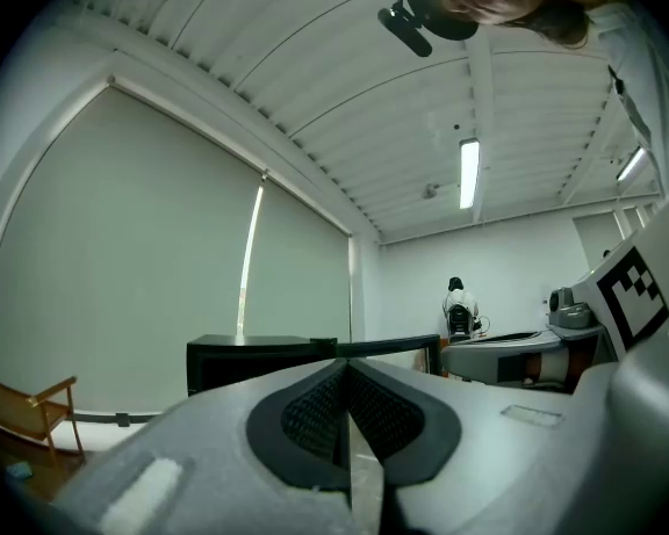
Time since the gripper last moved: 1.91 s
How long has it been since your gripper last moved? 1.91 seconds
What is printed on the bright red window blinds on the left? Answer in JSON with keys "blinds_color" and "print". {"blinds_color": "pale grey-green, not red", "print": "none, they are plain"}
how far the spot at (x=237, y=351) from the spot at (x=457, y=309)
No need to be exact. 2.5 metres
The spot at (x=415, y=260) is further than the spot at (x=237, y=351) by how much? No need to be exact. 3.0 metres
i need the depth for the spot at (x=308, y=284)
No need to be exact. 2.0 metres
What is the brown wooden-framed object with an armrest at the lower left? It is a chair.
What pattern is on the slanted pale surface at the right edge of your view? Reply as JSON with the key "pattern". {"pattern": "black and white squares, like a fiducial marker"}
